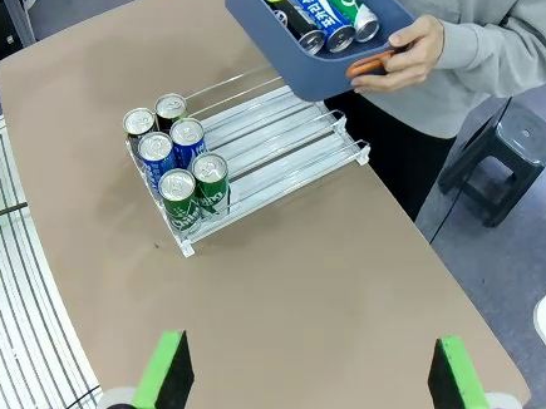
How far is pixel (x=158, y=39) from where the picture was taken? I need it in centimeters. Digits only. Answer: 95.2
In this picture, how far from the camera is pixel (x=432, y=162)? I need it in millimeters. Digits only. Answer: 999
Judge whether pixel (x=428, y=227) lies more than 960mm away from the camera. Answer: Yep
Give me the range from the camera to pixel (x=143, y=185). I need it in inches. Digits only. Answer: 30.9
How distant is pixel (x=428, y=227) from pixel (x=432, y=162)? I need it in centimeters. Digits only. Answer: 84.2
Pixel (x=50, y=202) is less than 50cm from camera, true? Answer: Nope
